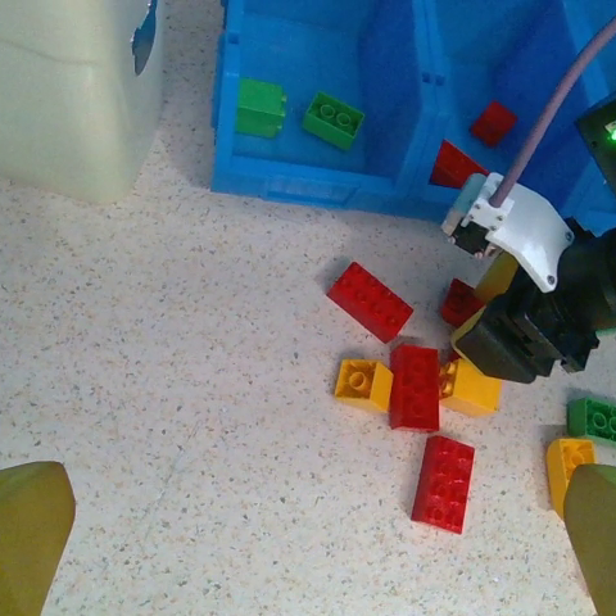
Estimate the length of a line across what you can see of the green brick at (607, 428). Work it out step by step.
Real span ~ 3.2 cm
Opposite edges: (604, 443), (614, 406)
Span in the image = sqrt((614 - 604)**2 + (443 - 406)**2) = 38 px
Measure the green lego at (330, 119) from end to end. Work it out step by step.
Real span ~ 4.8 cm
Opposite edges: (310, 109), (357, 133)
Span in the image = sqrt((357 - 310)**2 + (133 - 109)**2) = 53 px
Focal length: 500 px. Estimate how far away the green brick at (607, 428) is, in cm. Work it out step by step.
Depth = focal length * real span / span in the image = 500 * 3.2 / 38 = 42.1 cm
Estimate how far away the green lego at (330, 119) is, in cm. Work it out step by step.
Depth = focal length * real span / span in the image = 500 * 4.8 / 53 = 45.3 cm
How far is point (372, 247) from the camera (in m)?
0.438
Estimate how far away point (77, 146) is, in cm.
31.7
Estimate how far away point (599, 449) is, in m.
0.426
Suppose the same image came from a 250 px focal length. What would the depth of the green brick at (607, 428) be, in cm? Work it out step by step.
Depth = focal length * real span / span in the image = 250 * 3.2 / 38 = 21.1 cm
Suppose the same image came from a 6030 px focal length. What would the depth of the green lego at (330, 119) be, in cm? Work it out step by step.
Depth = focal length * real span / span in the image = 6030 * 4.8 / 53 = 546.1 cm
